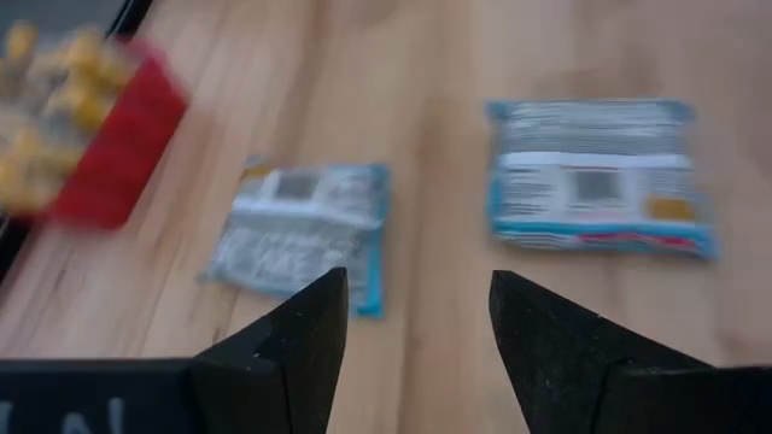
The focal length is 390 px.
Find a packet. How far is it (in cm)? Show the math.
Position in the image: (591, 187)
Edges: (489, 181), (691, 178)
Size in the image = sqrt((691 - 489)^2 + (181 - 178)^2) = 202 px
Real size: about 12.5 cm
Distance = focal length * real size / size in the image = 390 * 12.5 / 202 = 24.1 cm
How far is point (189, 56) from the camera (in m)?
0.46
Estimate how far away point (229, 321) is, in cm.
29.8
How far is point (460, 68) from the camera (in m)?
0.36
